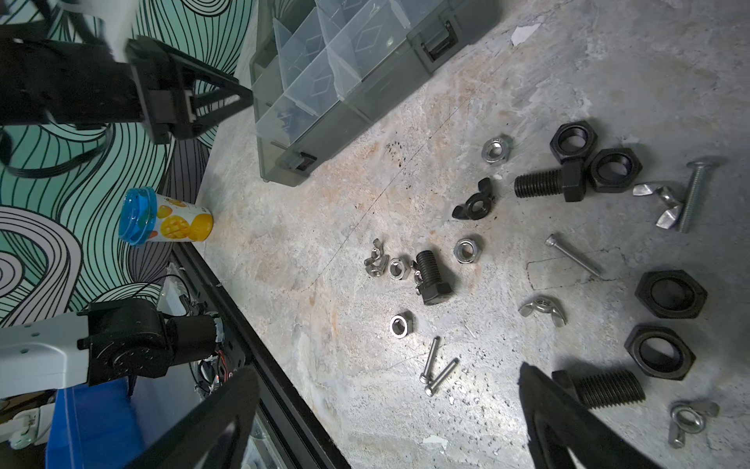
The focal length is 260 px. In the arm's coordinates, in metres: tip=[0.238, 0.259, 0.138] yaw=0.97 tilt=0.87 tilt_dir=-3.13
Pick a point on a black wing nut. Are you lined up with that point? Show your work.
Black wing nut: pixel (475, 200)
Spot straight below the gripper: (481, 336)
Gap right in the picture ≈ 0.008 m, ignoring height (the point only appears left of the landing spot because of the viewpoint)
Gap up in the picture ≈ 0.096 m
Picture right, in the arm's axes = (cos(yaw), sin(yaw)) = (cos(0.97), sin(0.97)) = (0.565, 0.825)
Picture up, in the arm's axes = (-sin(yaw), cos(yaw)) = (-0.825, 0.565)
Move = gap right * picture right + gap up * picture up = 0.008 * (0.565, 0.825) + 0.096 * (-0.825, 0.565) = (-0.075, 0.061) m
Target = tip + move = (0.238, 0.259) + (-0.075, 0.061) = (0.163, 0.320) m
Length of the move = sqrt((-0.075)^2 + 0.061^2) = 0.097 m
Lined up (within 0.02 m)? 0.097 >= 0.02, so no
